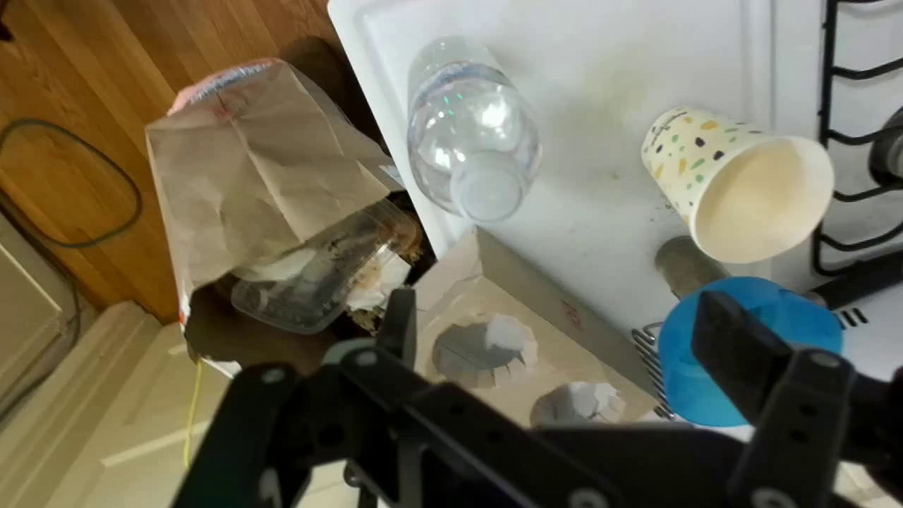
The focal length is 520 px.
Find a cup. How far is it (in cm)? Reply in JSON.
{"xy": [744, 178], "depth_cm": 37.5}
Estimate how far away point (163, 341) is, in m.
1.48
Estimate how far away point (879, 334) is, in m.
0.51
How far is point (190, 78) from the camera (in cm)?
123.4
